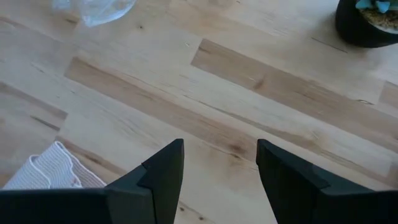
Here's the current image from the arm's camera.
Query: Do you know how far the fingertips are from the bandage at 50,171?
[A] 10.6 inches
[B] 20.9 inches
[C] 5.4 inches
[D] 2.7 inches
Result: [A]
